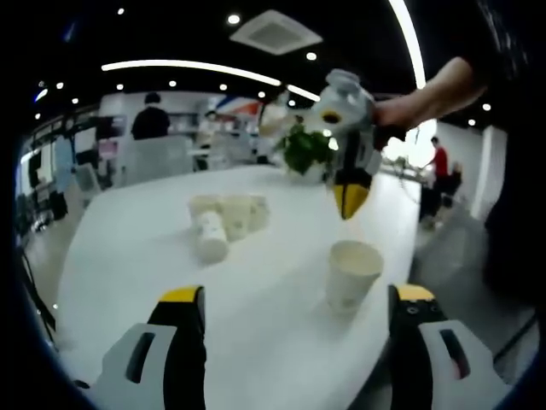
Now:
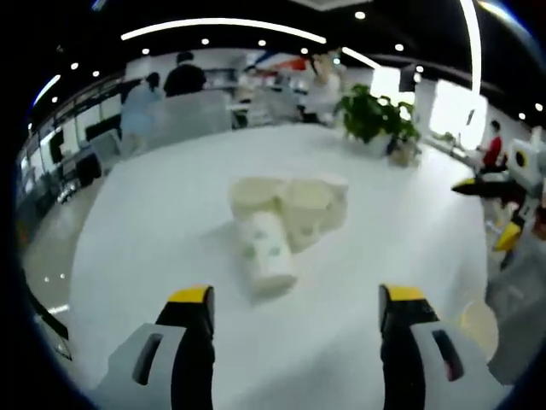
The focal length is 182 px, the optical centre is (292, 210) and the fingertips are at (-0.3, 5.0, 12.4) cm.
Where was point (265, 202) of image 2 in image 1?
[210, 205]
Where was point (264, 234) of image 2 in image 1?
[208, 221]
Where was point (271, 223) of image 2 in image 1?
[214, 217]
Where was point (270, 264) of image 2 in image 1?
[210, 234]
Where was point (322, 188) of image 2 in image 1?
[248, 197]
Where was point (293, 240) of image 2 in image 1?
[228, 231]
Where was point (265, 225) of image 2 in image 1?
[210, 217]
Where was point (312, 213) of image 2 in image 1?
[240, 211]
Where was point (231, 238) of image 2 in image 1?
[190, 236]
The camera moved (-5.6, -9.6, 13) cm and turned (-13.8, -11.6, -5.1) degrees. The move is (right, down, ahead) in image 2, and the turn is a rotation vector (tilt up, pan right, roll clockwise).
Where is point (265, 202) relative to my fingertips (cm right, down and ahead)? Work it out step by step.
In image 1: (210, 205)
Lens distortion: small
Without the rotation = (210, 205) rotated by (13.8, 11.6, 5.1) degrees = (252, 156)
Disparity in y = 156 - 202 = -46 px
Pixels from centre = 156 - 210 = -54 px
Depth = (focal length * move down - pixels from centre * move ahead) / disparity = (182 * (-9.6) - (-54) * 13) / (-46) = (-1747.2 - (-702)) / (-46) = -1045.2 / (-46) = 22.7 cm
Right of the camera = (x - centre x) * depth / focal length = (265 - 292) * 22.7 / 182 = -3.4 cm
Down from the camera = (y - centre y) * depth / focal length = (202 - 210) * 22.7 / 182 = -1.0 cm
From the fingertips = (right, down, depth) - fingertips = (-3.4, -1.0, 22.7) - (-0.3, 5.0, 12.4) = (-3.1, -6.0, 10.3) cm
If I closed now, would that point be between the fingertips? no
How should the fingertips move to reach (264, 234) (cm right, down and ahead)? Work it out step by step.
In image 1: (208, 221)
Lens distortion: small
Without the rotation = (208, 221) rotated by (13.8, 11.6, 5.1) degrees = (250, 172)
Disparity in y = 172 - 234 = -62 px
Pixels from centre = 172 - 210 = -38 px
Depth = (focal length * move down - pixels from centre * move ahead) / disparity = (182 * (-9.6) - (-38) * 13) / (-62) = (-1747.2 - (-494)) / (-62) = -1253.2 / (-62) = 20.2 cm
Right of the camera = (x - centre x) * depth / focal length = (264 - 292) * 20.2 / 182 = -3.1 cm
Down from the camera = (y - centre y) * depth / focal length = (234 - 210) * 20.2 / 182 = 2.7 cm
From the fingertips = (right, down, depth) - fingertips = (-3.1, 2.7, 20.2) - (-0.3, 5.0, 12.4) = (-2.8, -2.3, 7.8) cm
If I closed now, would that point be between the fingertips? no
